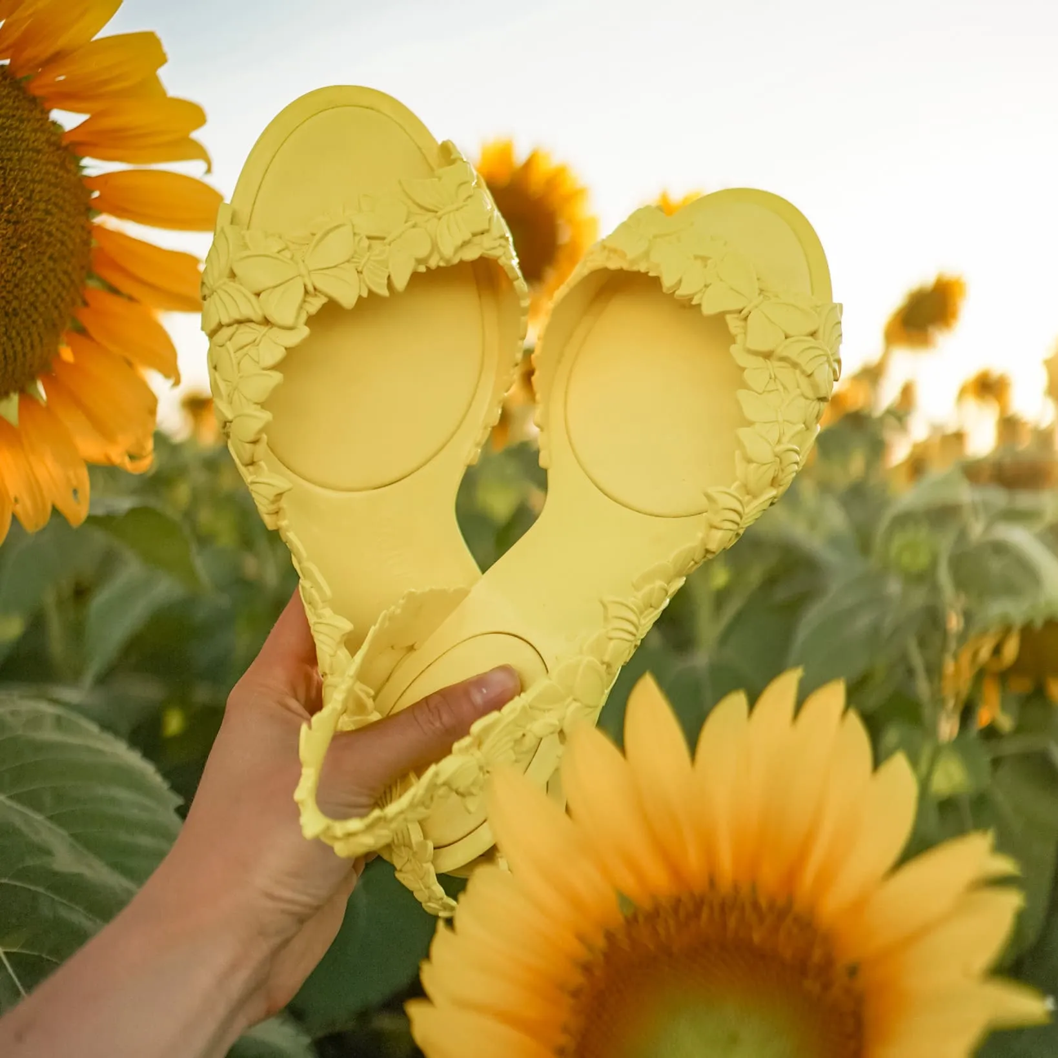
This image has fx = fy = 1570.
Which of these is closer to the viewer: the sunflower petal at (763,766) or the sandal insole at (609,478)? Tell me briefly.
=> the sunflower petal
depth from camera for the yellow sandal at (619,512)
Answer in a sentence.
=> It's about 506 mm away.
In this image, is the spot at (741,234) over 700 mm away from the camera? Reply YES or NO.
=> NO
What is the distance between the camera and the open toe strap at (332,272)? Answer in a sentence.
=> The open toe strap at (332,272) sits about 465 mm away.
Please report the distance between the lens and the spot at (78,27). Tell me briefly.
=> About 498 mm.
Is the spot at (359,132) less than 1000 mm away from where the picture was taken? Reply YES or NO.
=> YES
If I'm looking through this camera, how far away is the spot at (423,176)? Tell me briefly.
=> Around 482 mm.
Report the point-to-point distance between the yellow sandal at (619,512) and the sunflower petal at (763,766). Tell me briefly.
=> Straight line: 152 mm.
